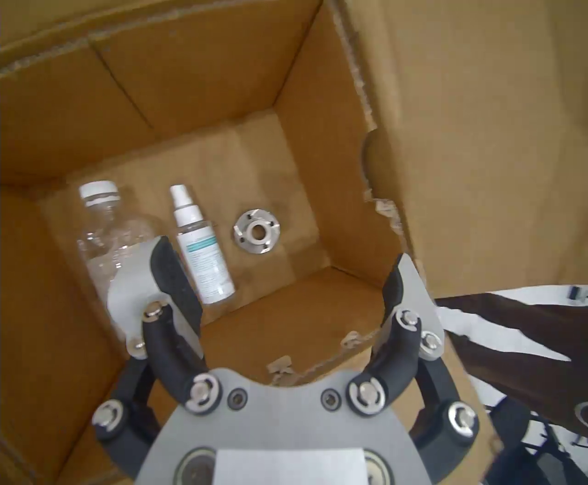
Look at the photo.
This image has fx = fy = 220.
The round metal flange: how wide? 56 mm.
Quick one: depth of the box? 152 mm.
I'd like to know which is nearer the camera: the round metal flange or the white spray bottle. The white spray bottle.
